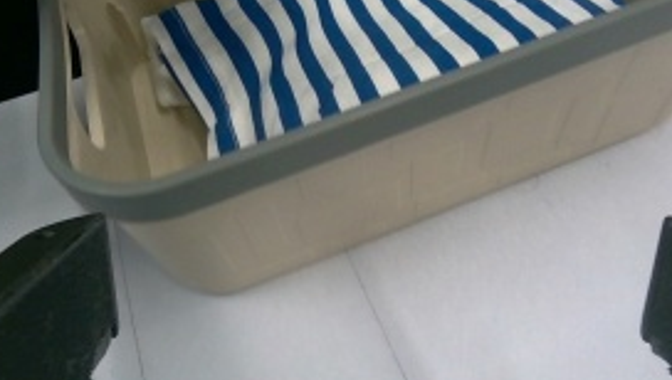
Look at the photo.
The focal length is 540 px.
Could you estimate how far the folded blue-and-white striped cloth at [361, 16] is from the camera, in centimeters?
27.3 centimeters
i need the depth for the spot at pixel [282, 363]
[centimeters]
20.1 centimeters
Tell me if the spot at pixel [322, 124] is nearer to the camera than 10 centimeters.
nope
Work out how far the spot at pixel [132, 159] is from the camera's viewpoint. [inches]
9.1 inches
